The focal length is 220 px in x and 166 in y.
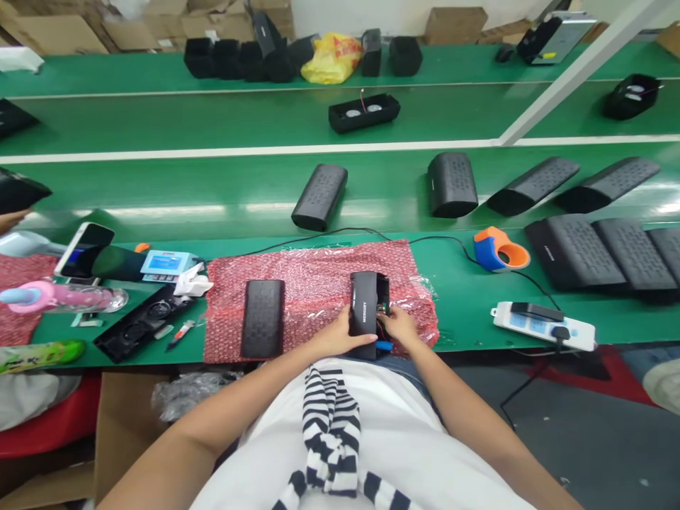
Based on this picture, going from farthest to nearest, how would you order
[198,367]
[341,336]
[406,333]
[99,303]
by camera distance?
[198,367] → [99,303] → [406,333] → [341,336]

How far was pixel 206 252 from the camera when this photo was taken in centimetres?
63.7

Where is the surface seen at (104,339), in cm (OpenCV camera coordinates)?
(-55.5, 26.2, 49.5)

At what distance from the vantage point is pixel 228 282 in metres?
0.56

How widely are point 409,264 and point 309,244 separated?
10.90 inches

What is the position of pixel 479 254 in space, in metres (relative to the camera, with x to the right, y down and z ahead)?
(0.368, 0.000, 0.608)

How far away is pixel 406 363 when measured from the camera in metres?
0.46

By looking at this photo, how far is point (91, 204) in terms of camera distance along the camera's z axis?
2.241 ft

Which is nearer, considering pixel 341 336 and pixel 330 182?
pixel 341 336

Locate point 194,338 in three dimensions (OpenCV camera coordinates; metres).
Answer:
(-0.353, 0.268, 0.518)

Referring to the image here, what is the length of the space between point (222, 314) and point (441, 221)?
687mm

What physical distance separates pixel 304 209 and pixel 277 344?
432 millimetres

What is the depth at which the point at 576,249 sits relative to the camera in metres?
0.54

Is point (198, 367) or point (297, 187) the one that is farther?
point (198, 367)

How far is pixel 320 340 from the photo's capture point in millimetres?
383

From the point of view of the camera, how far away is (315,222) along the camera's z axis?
57.1cm

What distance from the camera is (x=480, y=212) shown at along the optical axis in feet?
2.25

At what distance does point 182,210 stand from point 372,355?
2.370 ft

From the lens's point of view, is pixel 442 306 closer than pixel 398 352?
No

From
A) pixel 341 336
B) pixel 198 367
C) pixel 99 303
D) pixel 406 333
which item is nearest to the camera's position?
pixel 341 336

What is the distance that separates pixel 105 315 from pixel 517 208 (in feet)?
3.78

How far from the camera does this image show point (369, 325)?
44.0cm

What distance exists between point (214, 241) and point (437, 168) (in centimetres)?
69.2
